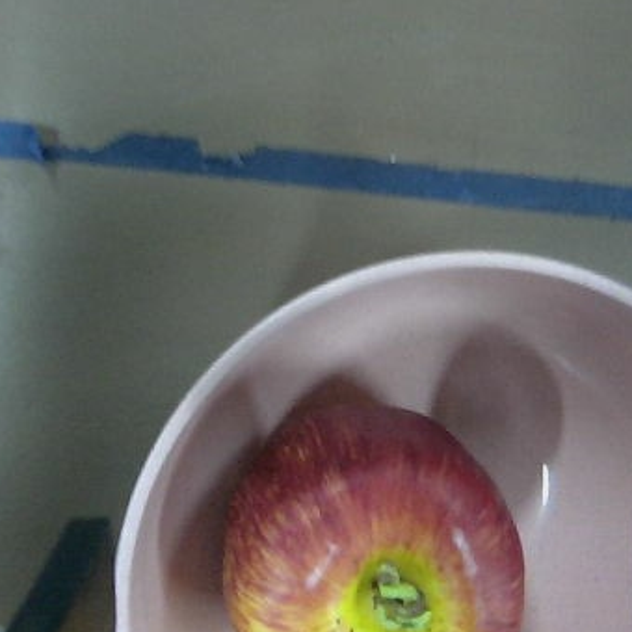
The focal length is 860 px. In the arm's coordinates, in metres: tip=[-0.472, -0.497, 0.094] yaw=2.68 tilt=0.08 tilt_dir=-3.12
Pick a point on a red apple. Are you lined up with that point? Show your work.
Red apple: pixel (374, 556)
Going straight down, the gripper lands at: (351, 482)
Error right in the picture: about 0.005 m
Error up in the picture: about -0.014 m
Picture right, in the arm's axes = (cos(yaw), sin(yaw)) = (cos(2.68), sin(2.68)) = (-0.895, 0.445)
Picture up, in the arm's axes = (-sin(yaw), cos(yaw)) = (-0.445, -0.895)
Move = error right * picture right + error up * picture up = 0.005 * (-0.895, 0.445) + (-0.014) * (-0.445, -0.895) = (0.002, 0.015) m
New position = tip + move = (-0.472, -0.497) + (0.002, 0.015) = (-0.470, -0.482) m
Length of the move = sqrt(0.002^2 + 0.015^2) = 0.015 m
Lined up (within 0.02 m)? 0.015 < 0.02, so yes
